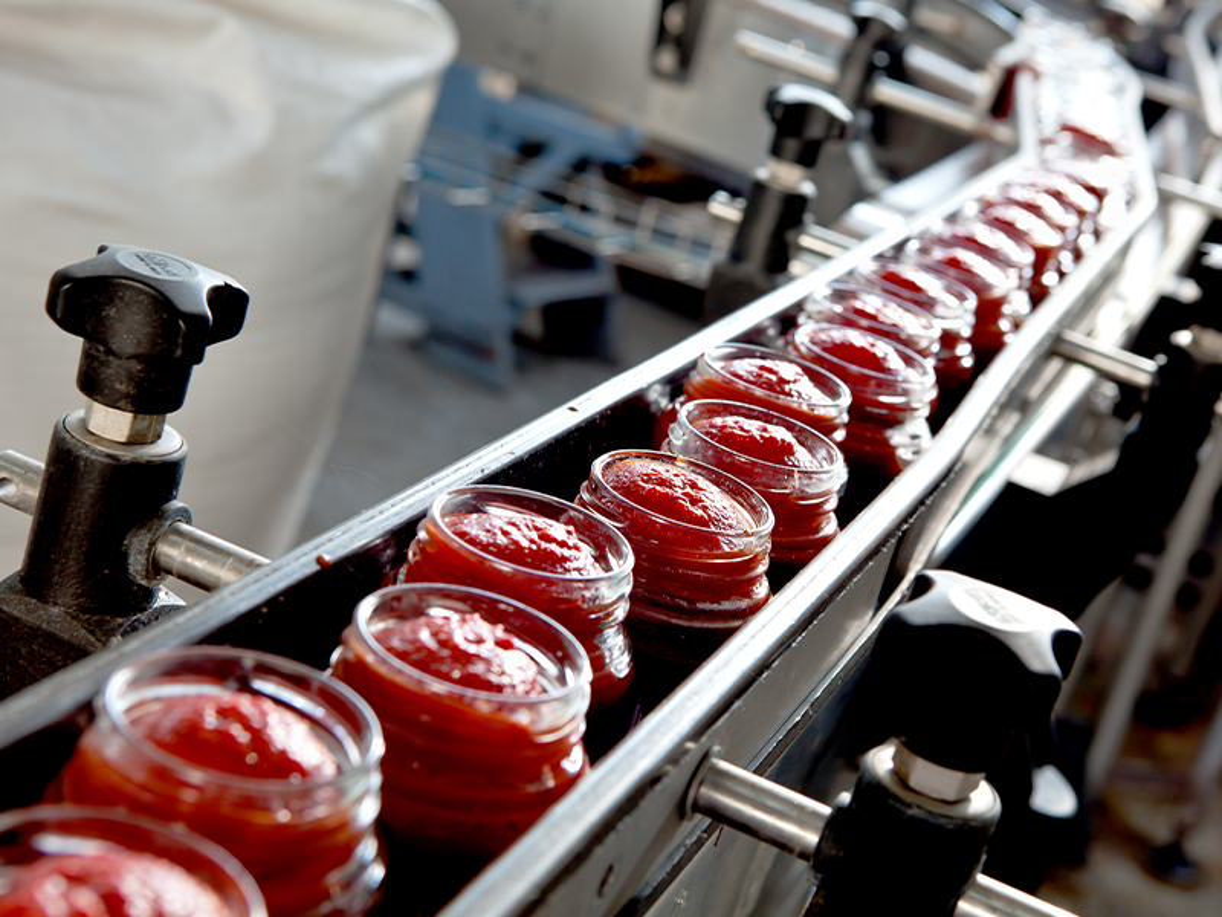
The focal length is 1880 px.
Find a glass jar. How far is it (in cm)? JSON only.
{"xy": [466, 728], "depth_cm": 44.1}
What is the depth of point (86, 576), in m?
0.555
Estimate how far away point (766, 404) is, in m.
0.667
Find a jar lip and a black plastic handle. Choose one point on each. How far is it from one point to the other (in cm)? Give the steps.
Jar lip: at (246, 657), depth ≈ 42.7 cm
Black plastic handle: at (970, 668), depth ≈ 45.5 cm
Difference in the image plane ≈ 17.0 cm
Depth difference = 45.5 − 42.7 = 2.8 cm
Distance = √(difference in the image plane² + depth difference²) = √(17.0² + 2.8²) = 17.2 cm
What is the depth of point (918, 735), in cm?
46.9
